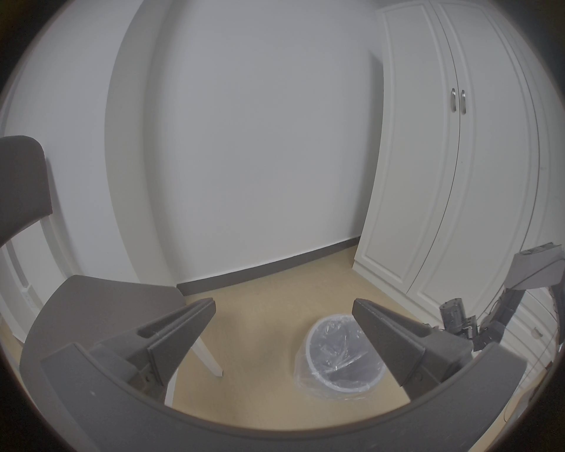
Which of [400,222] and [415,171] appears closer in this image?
[415,171]

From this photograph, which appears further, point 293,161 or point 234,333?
point 293,161

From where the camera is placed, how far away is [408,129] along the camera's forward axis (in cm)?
50.9

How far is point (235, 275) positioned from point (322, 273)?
21.53 inches

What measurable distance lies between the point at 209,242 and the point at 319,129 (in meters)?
0.785

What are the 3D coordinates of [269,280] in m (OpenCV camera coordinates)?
(-0.073, 0.321, 0.870)

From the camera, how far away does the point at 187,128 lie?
441mm

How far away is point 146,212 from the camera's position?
422 mm

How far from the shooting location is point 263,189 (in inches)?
27.14

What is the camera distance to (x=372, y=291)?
0.793 metres

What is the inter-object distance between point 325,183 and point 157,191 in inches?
32.68

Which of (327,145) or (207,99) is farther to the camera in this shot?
(327,145)

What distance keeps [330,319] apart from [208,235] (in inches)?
23.02

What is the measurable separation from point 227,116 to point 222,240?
0.537 metres

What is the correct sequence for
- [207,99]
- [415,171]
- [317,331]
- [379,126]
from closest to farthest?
1. [317,331]
2. [207,99]
3. [415,171]
4. [379,126]

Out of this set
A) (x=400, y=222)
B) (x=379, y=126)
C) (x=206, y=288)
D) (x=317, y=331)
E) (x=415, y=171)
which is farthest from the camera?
(x=379, y=126)

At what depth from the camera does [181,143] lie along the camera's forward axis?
453 millimetres

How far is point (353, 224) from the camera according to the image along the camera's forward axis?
45.68 inches

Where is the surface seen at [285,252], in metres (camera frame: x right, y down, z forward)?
(0.025, 0.161, 0.915)

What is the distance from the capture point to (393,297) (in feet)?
2.360

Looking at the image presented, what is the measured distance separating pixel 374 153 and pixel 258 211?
97.9cm

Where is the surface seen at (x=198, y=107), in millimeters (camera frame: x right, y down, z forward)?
(-307, -440, 425)

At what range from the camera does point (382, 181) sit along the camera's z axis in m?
0.705
